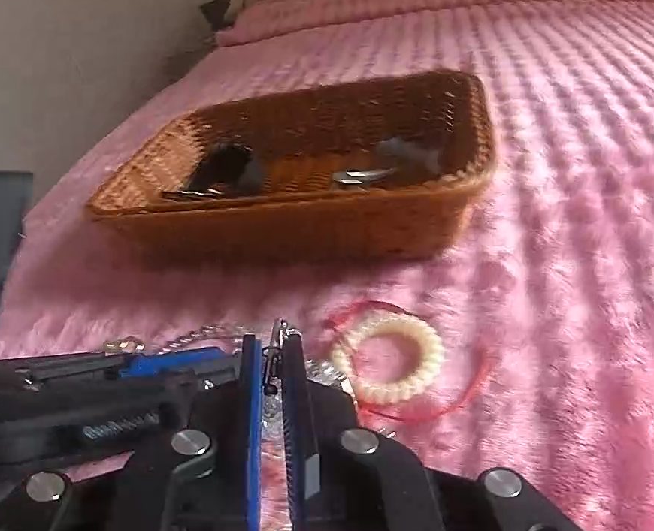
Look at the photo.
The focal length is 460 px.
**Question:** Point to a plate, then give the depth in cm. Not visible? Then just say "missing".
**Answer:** missing

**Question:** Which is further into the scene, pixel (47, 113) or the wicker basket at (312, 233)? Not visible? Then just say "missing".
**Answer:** pixel (47, 113)

